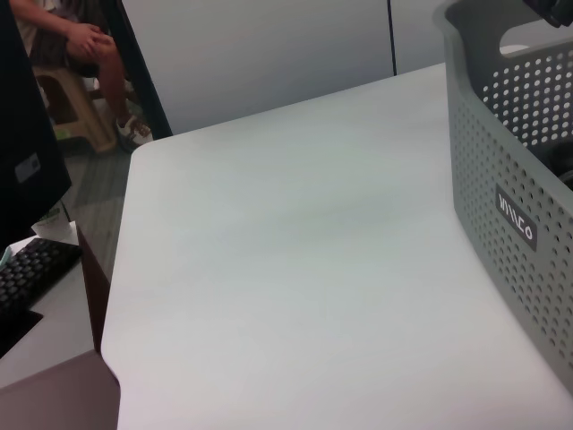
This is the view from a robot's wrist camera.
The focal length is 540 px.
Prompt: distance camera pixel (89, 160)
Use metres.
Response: I'd say 2.444 metres.

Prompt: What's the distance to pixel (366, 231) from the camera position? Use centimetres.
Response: It's 54.4 centimetres away.

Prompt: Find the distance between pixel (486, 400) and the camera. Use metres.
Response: Approximately 0.380 metres.

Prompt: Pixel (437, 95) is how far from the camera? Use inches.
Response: Depth: 28.5 inches.

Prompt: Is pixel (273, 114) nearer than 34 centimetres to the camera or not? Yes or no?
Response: no

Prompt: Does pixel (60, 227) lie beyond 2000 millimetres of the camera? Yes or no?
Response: no

